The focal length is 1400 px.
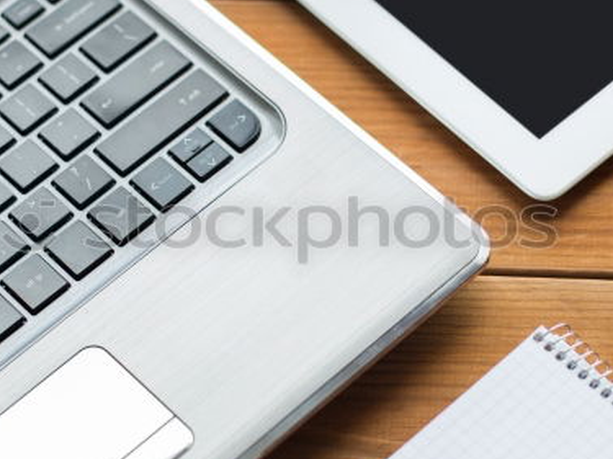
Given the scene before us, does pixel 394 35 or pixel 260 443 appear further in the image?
pixel 394 35

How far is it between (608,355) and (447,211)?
106 mm

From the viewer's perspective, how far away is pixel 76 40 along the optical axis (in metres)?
0.66

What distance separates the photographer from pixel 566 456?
0.61 m

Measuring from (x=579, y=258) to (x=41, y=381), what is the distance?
0.26 m

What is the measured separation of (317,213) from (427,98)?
0.10 meters

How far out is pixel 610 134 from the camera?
667mm

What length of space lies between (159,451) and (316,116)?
0.56 feet

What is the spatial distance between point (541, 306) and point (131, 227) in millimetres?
198

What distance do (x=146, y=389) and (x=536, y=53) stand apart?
254 millimetres

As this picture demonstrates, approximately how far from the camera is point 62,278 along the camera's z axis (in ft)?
2.02

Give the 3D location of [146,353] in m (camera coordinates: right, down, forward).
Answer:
(-0.07, 0.05, 0.60)

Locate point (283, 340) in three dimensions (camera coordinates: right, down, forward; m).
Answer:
(-0.01, 0.05, 0.60)

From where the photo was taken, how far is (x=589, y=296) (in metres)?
0.66

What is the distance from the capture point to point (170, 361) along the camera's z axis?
0.60m

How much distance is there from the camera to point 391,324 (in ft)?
1.99

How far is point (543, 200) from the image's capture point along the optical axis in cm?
67

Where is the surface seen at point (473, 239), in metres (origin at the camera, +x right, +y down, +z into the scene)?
(0.07, 0.00, 0.62)

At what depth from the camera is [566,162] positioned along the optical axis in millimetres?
663
